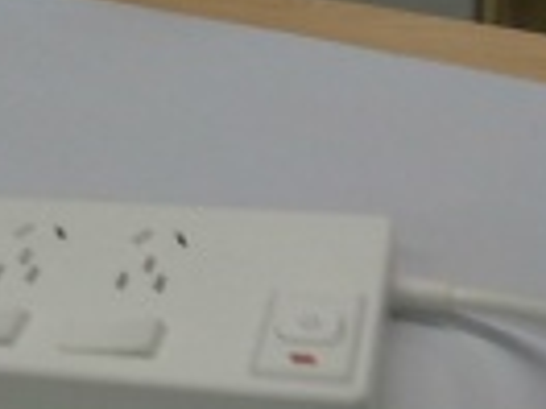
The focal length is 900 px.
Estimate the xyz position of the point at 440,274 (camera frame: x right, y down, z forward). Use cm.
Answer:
(5.9, 2.5, 31.5)

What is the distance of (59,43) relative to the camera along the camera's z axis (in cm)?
51.2

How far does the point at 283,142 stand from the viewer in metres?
0.399

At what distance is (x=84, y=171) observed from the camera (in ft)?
1.292

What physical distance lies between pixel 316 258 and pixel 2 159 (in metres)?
0.186

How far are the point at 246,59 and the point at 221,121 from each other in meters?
0.064

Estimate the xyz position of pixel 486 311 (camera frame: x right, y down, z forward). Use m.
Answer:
(0.068, 0.034, 0.285)

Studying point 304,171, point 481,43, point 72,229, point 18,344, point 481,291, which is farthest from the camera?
point 481,43

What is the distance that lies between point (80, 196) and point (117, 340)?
127mm

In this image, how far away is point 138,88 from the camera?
0.455m

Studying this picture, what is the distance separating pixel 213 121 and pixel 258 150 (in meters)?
0.037

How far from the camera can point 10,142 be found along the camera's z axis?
42.1cm

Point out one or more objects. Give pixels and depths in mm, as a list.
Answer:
- power strip (72,311): 276 mm

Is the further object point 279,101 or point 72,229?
point 279,101

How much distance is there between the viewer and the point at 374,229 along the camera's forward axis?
298mm

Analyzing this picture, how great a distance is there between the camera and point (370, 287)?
27.4 centimetres

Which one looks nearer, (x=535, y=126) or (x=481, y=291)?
(x=481, y=291)

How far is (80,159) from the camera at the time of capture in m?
0.403
